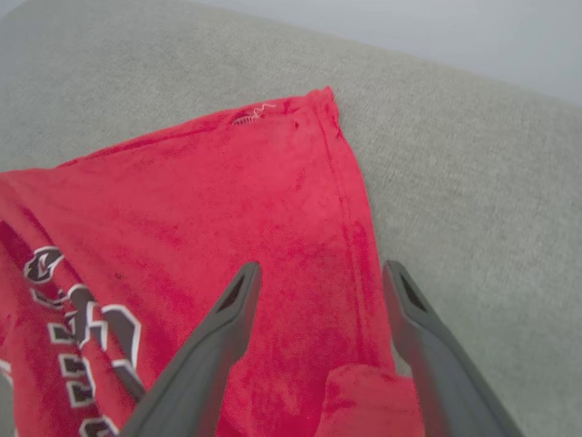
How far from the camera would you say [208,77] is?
0.902 ft

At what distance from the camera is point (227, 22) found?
1.030ft

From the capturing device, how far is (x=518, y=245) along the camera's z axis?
170 millimetres

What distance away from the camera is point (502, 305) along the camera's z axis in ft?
0.519

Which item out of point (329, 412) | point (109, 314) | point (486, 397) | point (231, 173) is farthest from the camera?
point (231, 173)

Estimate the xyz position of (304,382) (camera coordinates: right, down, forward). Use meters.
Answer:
(0.007, 0.081, 0.149)

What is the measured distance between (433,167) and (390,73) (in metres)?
0.100

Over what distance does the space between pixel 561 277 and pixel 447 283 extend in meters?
0.066

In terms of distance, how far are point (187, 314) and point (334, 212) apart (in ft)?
0.331

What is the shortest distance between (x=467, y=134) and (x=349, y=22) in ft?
0.891

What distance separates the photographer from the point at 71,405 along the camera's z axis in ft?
0.487

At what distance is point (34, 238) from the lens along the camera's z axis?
0.653 ft

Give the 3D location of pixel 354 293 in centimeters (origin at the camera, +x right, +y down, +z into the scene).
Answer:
(3.5, 4.1, 16.3)

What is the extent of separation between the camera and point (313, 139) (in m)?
0.214

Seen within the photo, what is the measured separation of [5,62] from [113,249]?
34.5 cm

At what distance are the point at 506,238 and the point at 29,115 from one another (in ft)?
1.358

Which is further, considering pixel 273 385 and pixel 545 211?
pixel 545 211

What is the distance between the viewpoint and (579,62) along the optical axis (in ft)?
0.955

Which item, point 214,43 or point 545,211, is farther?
point 214,43

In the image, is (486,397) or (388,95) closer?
(486,397)

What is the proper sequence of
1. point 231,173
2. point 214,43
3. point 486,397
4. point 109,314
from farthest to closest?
1. point 214,43
2. point 231,173
3. point 109,314
4. point 486,397

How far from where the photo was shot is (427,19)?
338 millimetres

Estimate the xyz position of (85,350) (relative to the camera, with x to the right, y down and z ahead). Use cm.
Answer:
(-10.5, 6.7, 16.0)
